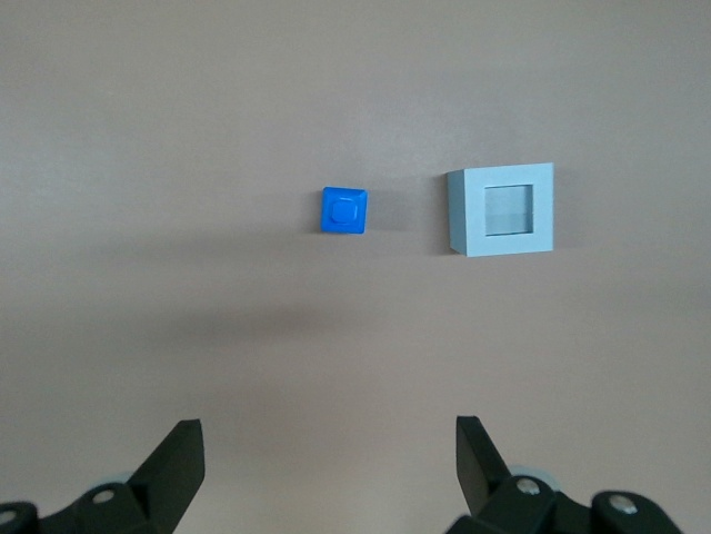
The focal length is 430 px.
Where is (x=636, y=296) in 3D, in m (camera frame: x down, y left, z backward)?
(0.036, -0.342, -0.527)

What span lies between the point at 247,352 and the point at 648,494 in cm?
56.0

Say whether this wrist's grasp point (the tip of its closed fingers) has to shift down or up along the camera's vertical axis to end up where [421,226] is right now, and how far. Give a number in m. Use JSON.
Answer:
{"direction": "up", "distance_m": 0.103}

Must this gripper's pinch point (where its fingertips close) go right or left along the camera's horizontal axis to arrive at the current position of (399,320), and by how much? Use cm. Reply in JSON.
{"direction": "right", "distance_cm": 5.7}

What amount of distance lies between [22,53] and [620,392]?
32.30 inches

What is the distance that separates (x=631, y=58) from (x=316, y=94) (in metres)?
0.36

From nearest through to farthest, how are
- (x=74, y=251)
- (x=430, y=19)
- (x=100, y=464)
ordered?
(x=430, y=19) < (x=74, y=251) < (x=100, y=464)

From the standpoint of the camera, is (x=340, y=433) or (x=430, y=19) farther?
(x=340, y=433)

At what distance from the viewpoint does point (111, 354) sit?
529 mm

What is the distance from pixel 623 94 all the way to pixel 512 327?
30.2cm

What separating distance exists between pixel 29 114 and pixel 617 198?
69.5cm

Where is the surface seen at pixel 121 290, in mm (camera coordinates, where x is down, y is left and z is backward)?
(28, 291, -518)

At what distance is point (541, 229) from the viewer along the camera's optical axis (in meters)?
0.44

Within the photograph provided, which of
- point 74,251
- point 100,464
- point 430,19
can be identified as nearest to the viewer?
point 430,19

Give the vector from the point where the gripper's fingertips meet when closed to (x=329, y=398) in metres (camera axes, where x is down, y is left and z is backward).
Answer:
(0.112, 0.030, -0.386)

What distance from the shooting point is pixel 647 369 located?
540 mm

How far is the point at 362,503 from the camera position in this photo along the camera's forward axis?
563 millimetres

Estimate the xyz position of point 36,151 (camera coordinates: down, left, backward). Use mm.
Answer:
(-135, 378, -493)

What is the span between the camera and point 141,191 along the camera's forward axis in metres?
0.50

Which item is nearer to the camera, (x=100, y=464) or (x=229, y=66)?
(x=229, y=66)

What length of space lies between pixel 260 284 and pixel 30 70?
35.3 centimetres

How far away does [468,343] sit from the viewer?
533 mm

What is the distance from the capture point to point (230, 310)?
52.4cm

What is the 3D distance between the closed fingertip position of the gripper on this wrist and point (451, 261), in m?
0.39

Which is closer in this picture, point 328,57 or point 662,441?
point 328,57

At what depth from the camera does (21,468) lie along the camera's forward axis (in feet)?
1.80

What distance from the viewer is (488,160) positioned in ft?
1.65
